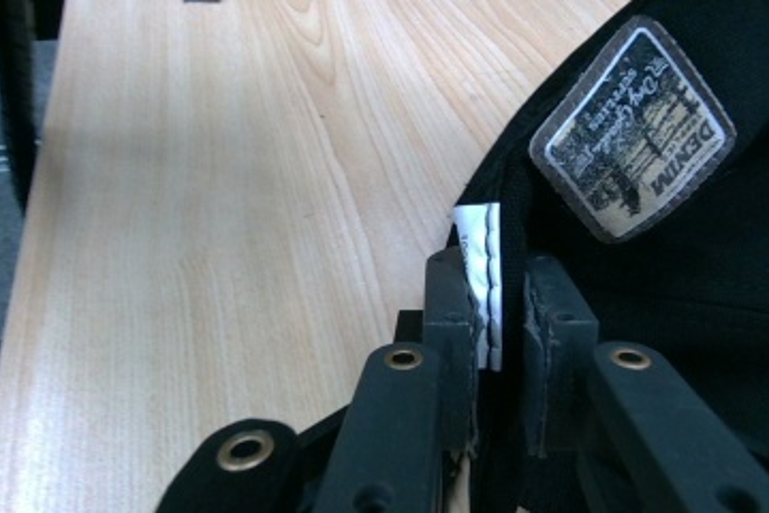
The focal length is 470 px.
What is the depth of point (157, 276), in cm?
15.9
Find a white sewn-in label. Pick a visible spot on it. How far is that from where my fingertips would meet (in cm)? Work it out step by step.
Where the fingertips would meet: pixel (484, 283), depth ~ 11.2 cm
White sewn-in label: pixel (475, 216), depth ~ 8.9 cm
Ahead = object depth - fingertip depth = 8.9 - 11.2 = -2.3 cm
Right of the fingertips ~ -0.4 cm
Down from the fingertips ~ -1.4 cm
Distance = sqrt(ahead**2 + right**2 + down**2) = sqrt((-2.3)**2 + (-0.4)**2 + (-1.4)**2) = 2.7 cm
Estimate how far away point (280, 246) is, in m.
0.173
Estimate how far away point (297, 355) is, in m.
0.147
